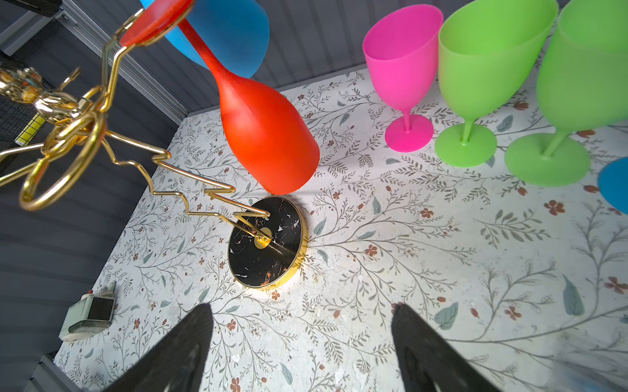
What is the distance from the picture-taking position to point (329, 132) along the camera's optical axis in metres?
0.458

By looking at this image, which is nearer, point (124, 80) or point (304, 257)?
point (304, 257)

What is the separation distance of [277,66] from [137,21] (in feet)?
1.663

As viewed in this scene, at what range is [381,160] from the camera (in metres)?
0.375

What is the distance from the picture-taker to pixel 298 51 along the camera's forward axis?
54.9cm

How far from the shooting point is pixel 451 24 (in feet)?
0.743

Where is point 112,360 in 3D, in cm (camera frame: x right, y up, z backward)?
(-37.3, -31.4, -43.3)

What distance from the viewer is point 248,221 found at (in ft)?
1.364

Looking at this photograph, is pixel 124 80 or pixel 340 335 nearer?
pixel 340 335

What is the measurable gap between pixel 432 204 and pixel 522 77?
0.157 meters

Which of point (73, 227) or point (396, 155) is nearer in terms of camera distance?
point (396, 155)

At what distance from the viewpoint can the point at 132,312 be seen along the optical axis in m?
0.467

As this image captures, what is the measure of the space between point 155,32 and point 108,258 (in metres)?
0.701

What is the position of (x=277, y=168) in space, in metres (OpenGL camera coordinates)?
(-0.024, 0.020, -0.212)

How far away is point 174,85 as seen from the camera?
741 millimetres

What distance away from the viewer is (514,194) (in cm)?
27.3

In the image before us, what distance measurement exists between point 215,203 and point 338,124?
32.4 cm
